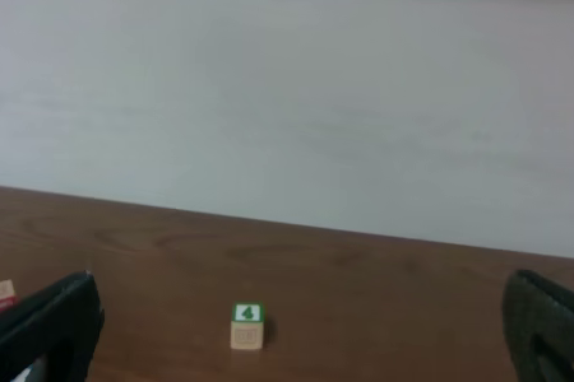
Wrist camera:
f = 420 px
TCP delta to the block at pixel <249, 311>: left: 4.5 centimeters / down: 23.3 centimeters / forward: 22.5 centimeters
